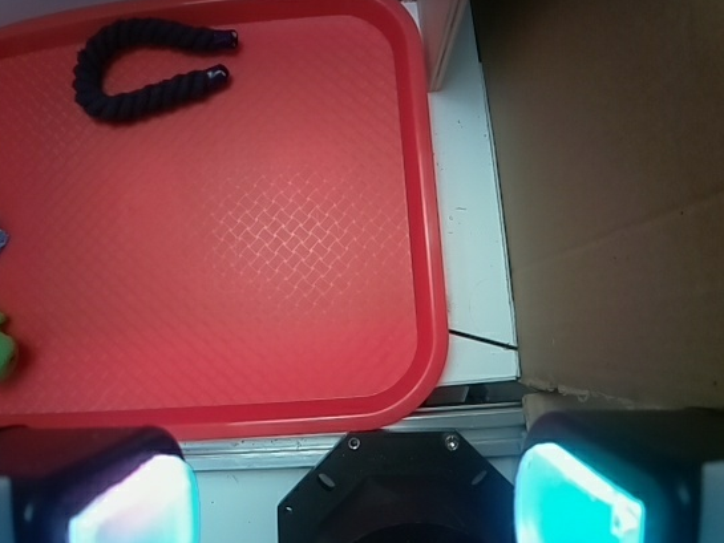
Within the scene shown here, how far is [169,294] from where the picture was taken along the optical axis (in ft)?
0.923

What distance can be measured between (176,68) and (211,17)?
45mm

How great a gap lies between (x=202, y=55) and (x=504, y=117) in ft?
0.694

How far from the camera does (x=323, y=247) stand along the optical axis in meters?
0.289

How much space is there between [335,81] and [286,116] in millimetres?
42

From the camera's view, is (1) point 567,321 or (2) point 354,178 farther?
(2) point 354,178

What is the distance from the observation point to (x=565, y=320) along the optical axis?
0.726ft

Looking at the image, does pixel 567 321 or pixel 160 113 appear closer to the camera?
pixel 567 321

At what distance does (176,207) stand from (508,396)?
0.828ft

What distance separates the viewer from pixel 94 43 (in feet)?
0.964

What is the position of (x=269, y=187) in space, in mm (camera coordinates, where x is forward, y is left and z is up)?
(294, 62, 56)

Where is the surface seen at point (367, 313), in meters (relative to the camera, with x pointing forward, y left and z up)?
(0.284, -0.004, -0.027)

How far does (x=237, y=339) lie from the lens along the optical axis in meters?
0.279

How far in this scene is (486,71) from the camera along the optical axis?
0.301 m

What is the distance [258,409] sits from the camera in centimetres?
27.3

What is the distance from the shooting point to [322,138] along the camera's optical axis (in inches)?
11.81

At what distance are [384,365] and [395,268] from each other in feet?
0.208

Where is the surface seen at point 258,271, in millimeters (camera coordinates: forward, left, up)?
(286, 68, 0)

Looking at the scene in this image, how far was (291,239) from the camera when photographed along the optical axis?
0.950ft
